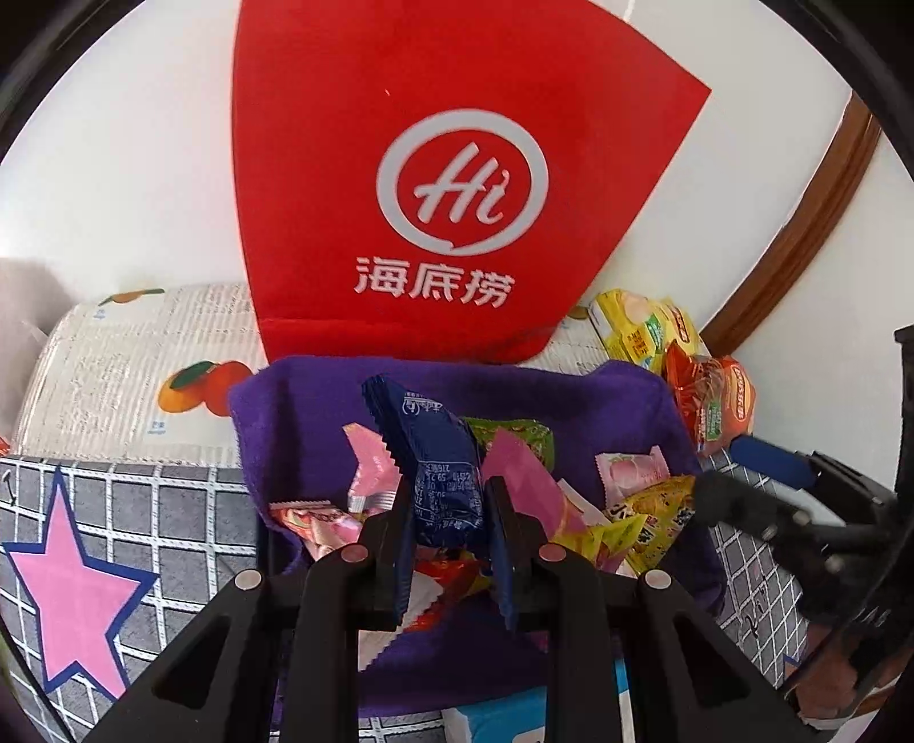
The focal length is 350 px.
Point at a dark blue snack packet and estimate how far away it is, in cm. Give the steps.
Location: (433, 447)
Edges: (409, 391), (466, 547)
Span in the image = sqrt((466 - 409)**2 + (547 - 391)**2) = 166 px
True span ~ 5.2 cm
Distance = focal length * true span / span in the image = 350 * 5.2 / 166 = 11.0 cm
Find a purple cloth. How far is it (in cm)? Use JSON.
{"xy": [290, 414], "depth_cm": 20.1}
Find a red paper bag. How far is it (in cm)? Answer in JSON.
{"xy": [443, 168], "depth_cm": 13.7}
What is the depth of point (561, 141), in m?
0.128
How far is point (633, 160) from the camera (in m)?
0.136
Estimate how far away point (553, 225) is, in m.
0.173
